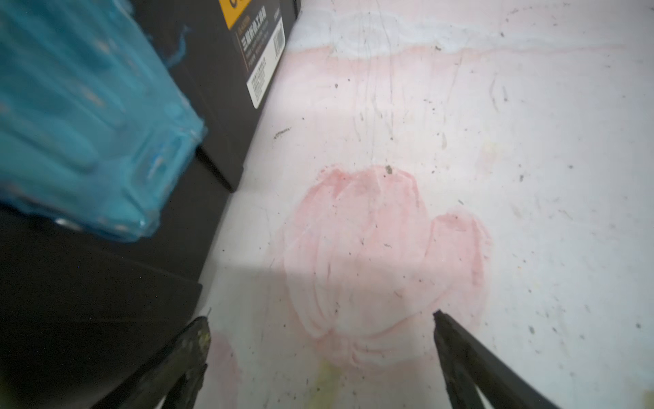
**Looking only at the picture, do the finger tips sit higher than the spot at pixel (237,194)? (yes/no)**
No.

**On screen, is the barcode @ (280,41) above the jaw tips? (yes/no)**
Yes.

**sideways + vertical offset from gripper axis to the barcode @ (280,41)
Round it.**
Left by 3 centimetres; up by 11 centimetres.

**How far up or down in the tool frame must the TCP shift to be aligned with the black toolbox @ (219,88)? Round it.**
Up by 8 centimetres.

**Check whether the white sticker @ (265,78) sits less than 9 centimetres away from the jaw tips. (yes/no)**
No.

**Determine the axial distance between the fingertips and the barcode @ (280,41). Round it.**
16 centimetres.

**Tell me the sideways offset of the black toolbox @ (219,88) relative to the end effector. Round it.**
Left by 5 centimetres.

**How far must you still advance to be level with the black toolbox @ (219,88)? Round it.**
6 centimetres.

